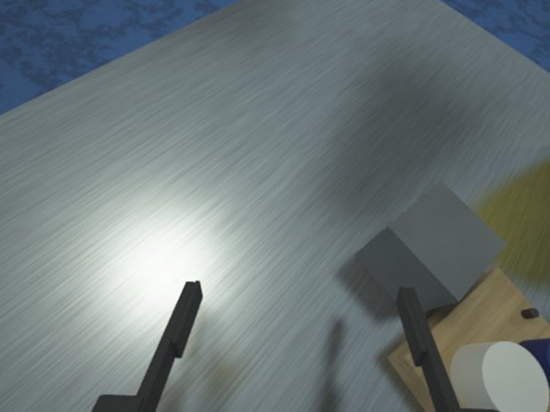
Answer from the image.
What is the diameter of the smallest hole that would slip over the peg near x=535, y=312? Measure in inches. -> 0.2 inches
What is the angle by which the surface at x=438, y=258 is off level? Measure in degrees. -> 0°
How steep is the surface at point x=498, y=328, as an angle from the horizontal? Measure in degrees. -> 0°
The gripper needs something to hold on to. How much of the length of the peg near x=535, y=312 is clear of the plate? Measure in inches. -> 0.3 inches
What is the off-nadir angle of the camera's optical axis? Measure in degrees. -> 27°
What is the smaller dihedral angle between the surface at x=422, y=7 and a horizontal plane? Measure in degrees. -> 0°
